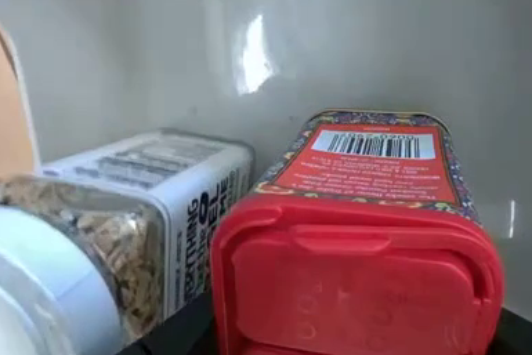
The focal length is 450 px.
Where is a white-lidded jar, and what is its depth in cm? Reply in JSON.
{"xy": [18, 289], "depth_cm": 7.5}
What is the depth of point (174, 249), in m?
0.108
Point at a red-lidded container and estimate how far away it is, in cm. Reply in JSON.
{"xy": [357, 268], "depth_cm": 6.8}
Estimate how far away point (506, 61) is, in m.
0.139
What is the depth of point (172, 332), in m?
0.078
